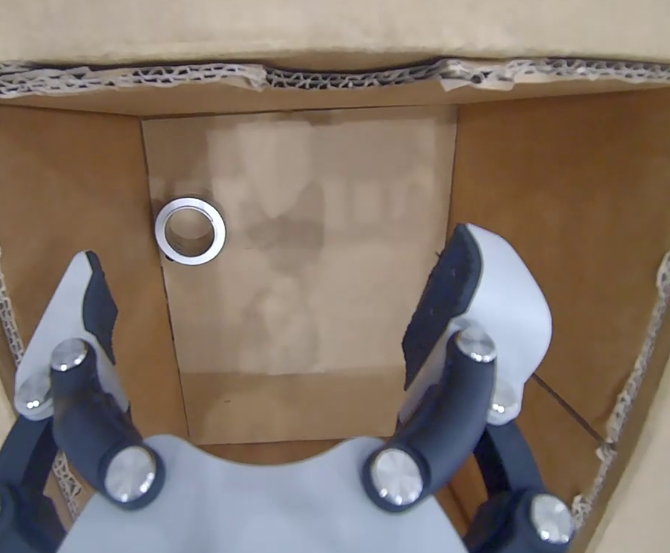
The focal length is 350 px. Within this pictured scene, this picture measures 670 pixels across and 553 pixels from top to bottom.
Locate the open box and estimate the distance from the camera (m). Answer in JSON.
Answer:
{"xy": [333, 75], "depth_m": 0.099}

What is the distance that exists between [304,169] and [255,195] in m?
0.040

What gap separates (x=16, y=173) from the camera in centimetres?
9.4

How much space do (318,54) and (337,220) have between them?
0.176 meters

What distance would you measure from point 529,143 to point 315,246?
148 mm

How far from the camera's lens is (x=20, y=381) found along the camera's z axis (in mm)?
73

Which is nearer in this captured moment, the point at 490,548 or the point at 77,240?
the point at 490,548

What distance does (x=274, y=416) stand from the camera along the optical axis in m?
0.325

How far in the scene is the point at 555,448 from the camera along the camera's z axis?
0.198 meters

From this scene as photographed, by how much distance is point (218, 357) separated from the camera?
0.947ft

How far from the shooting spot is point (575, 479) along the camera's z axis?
7.33 inches

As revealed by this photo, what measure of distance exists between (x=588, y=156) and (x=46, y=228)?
22.1cm

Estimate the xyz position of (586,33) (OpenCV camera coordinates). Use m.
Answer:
(0.069, -0.065, 0.092)

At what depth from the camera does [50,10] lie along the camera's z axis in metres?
0.062

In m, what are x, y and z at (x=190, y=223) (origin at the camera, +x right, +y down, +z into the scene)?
(-0.106, -0.038, 0.238)

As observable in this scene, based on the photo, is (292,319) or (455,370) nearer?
(455,370)

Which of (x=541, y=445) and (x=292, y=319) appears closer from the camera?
(x=541, y=445)

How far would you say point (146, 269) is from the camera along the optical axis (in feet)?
0.706
